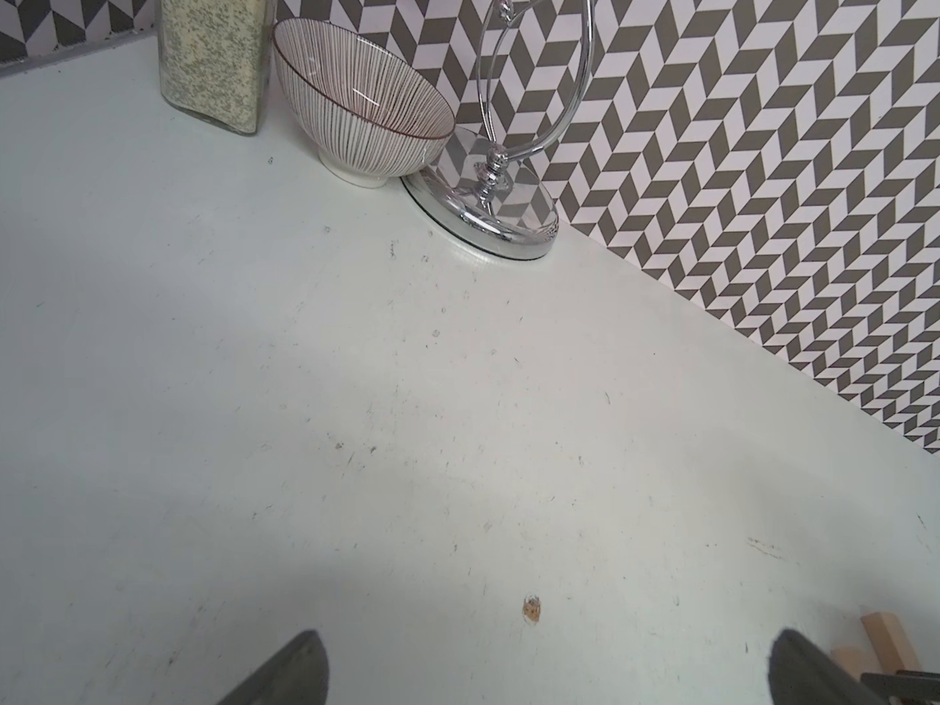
**Question:** how should u move the fingers to reach the spice jar seen at (217, 0) (side, height, depth)
Measure in centimetres. Digits only. Positive means right and up and forward.
**Answer:** -17.0, 15.8, 24.6

**Question:** With respect to the gripper, is the striped bowl seen at (380, 105) located on the left or on the right?
**Answer:** left

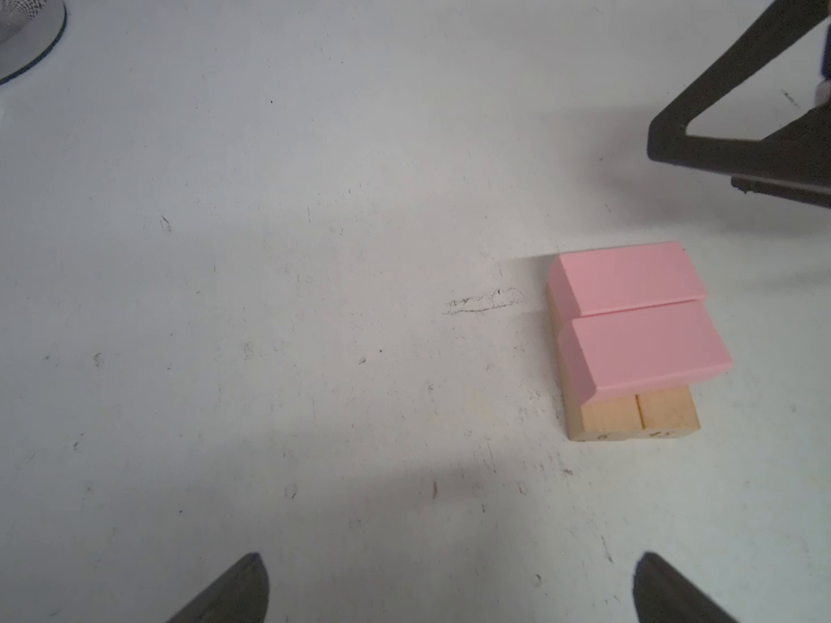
**Question:** how should u move the fingers to reach the pink slab seen at (631, 352) (side, height, depth)
Measure in centimetres. Digits only. Positive means right and up and forward.
**Answer:** 7.4, 2.6, 6.6

